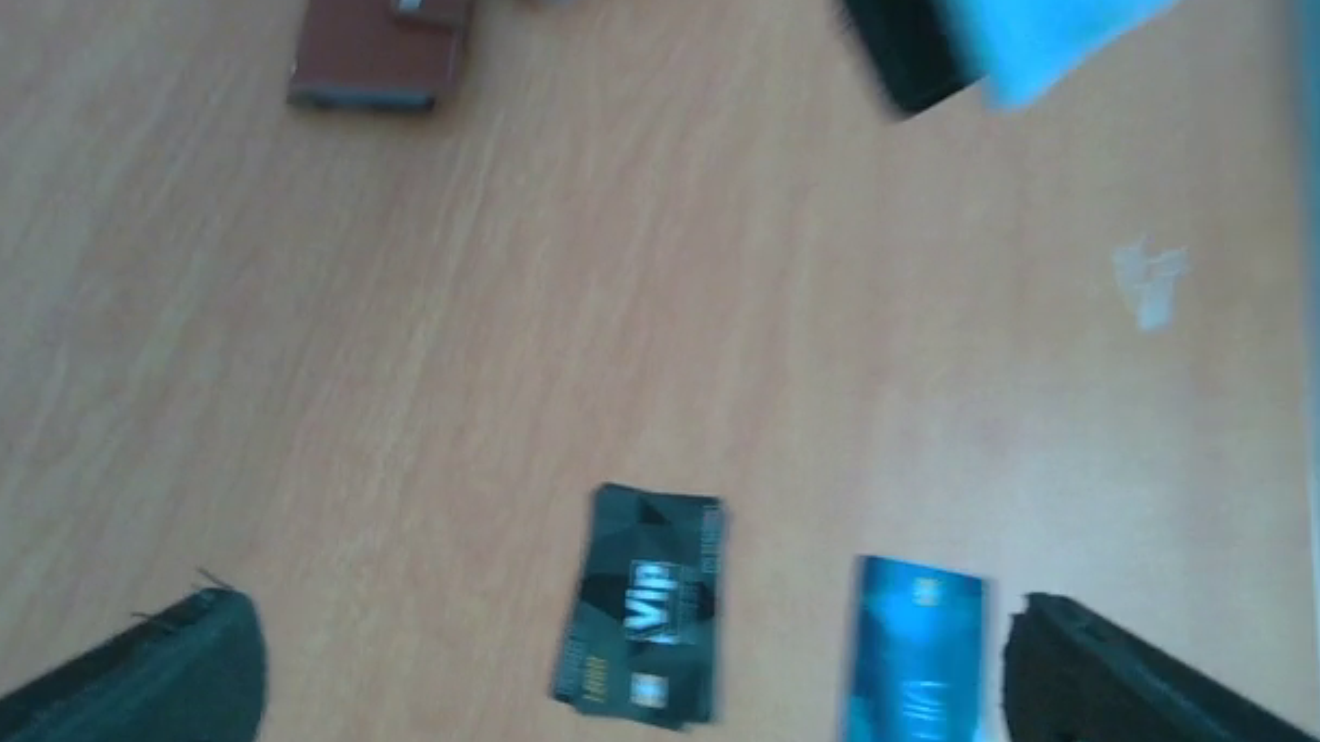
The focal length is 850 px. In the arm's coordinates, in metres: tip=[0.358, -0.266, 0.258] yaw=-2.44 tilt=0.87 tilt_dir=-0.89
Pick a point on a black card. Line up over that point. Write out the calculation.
Black card: at (637, 660)
Where the gripper would land: (611, 695)
Gap right in the picture ≈ 0.010 m
Gap up in the picture ≈ 0.013 m
Picture right, in the arm's axes = (cos(yaw), sin(yaw)) = (cos(-2.44), sin(-2.44)) = (-0.764, -0.645)
Picture up, in the arm's axes = (-sin(yaw), cos(yaw)) = (0.645, -0.764)
Move = gap right * picture right + gap up * picture up = 0.010 * (-0.764, -0.645) + 0.013 * (0.645, -0.764) = (0.001, -0.016) m
Goal = tip + move = (0.358, -0.266) + (0.001, -0.016) = (0.359, -0.282) m
Distance to move = sqrt(0.001^2 + (-0.016)^2) = 0.016 m
Lined up before the move (within 0.02 m)? 0.016 < 0.02, so yes
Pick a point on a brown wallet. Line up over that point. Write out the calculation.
Brown wallet: at (381, 44)
Where the gripper would land: (611, 695)
Gap right in the picture ≈ -0.118 m
Gap up in the picture ≈ 0.284 m
Picture right, in the arm's axes = (cos(yaw), sin(yaw)) = (cos(-2.44), sin(-2.44)) = (-0.764, -0.645)
Picture up, in the arm's axes = (-sin(yaw), cos(yaw)) = (0.645, -0.764)
Move = gap right * picture right + gap up * picture up = -0.118 * (-0.764, -0.645) + 0.284 * (0.645, -0.764) = (0.273, -0.141) m
Goal = tip + move = (0.358, -0.266) + (0.273, -0.141) = (0.631, -0.407) m
Distance to move = sqrt(0.273^2 + (-0.141)^2) = 0.307 m
Lined up before the move (within 0.02 m)? 0.307 >= 0.02, so no
